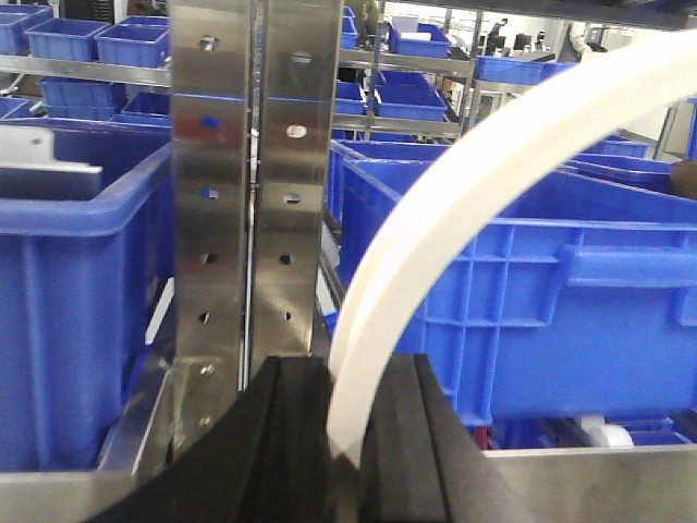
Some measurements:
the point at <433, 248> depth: 8 centimeters
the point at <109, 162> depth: 68 centimeters
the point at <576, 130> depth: 8 centimeters
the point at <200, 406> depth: 41 centimeters
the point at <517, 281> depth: 39 centimeters
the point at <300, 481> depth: 8 centimeters
